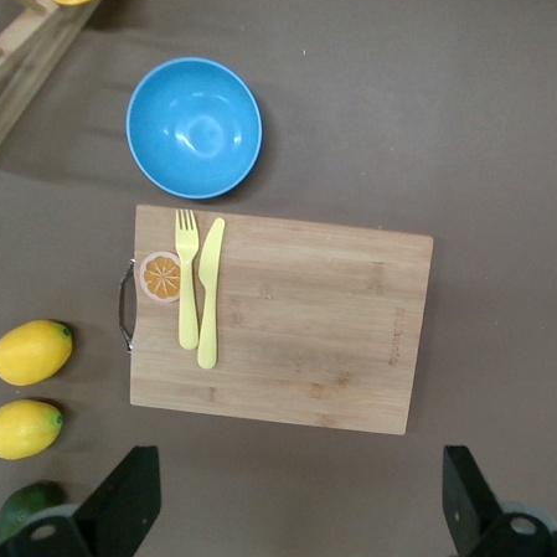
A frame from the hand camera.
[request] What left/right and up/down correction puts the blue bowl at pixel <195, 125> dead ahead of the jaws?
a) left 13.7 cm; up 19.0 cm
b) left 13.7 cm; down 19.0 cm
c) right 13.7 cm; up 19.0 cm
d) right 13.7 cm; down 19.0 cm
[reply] a
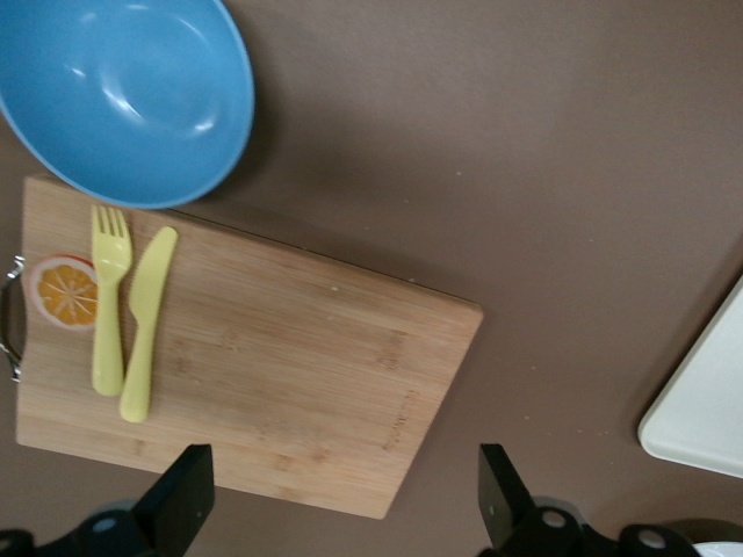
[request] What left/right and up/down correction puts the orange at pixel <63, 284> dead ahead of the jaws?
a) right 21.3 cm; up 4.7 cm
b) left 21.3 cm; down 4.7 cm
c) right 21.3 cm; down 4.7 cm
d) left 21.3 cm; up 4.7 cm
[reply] d
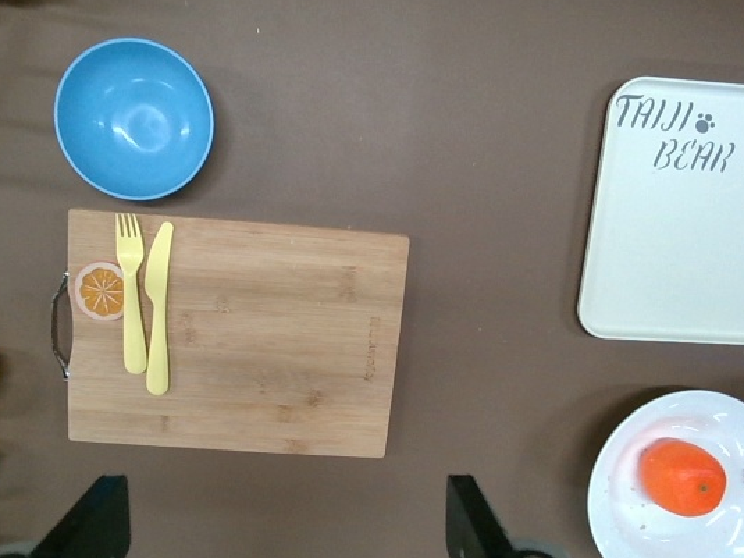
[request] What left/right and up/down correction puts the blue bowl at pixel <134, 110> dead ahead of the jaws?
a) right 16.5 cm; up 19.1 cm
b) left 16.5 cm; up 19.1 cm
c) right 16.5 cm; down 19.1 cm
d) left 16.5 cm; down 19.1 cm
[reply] b
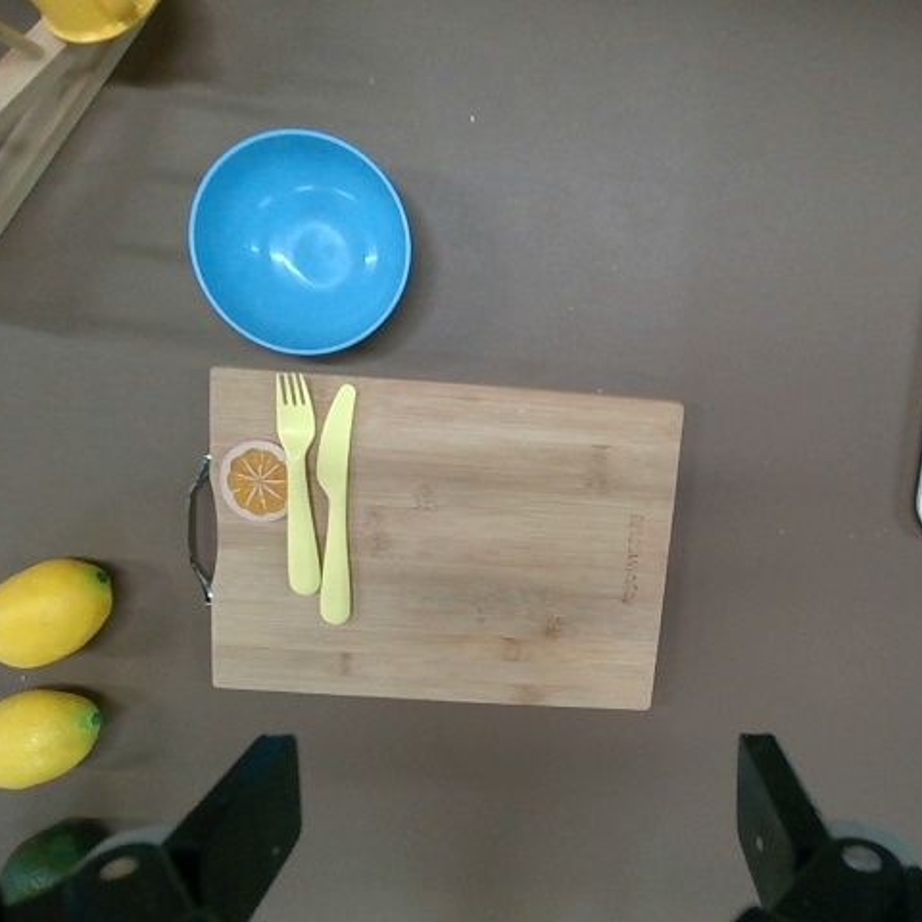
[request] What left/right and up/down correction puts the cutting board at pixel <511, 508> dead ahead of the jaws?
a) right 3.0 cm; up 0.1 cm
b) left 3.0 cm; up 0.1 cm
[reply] b
